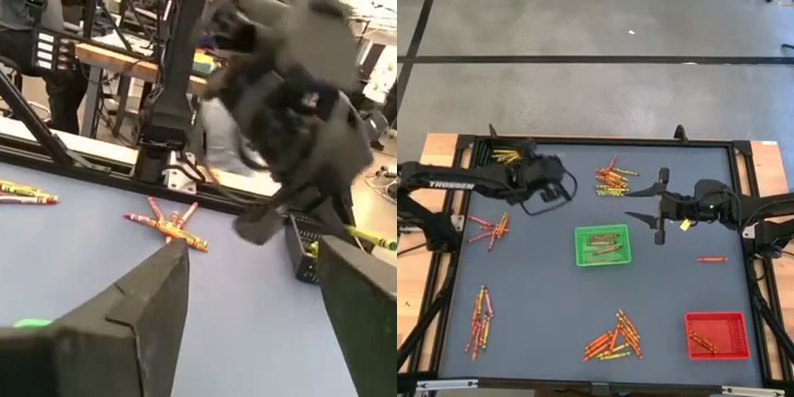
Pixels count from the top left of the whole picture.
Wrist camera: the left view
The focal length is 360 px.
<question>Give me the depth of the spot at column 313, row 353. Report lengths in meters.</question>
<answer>0.400 meters</answer>
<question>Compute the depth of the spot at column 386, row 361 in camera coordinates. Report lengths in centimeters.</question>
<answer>6.8 centimeters</answer>
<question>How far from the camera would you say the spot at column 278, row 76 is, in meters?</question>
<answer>0.257 meters</answer>
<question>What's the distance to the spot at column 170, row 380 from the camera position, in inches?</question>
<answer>3.4 inches</answer>
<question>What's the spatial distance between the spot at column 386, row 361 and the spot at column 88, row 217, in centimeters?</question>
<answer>49.6 centimeters</answer>
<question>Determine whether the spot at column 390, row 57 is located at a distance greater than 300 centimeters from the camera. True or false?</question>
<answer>true</answer>
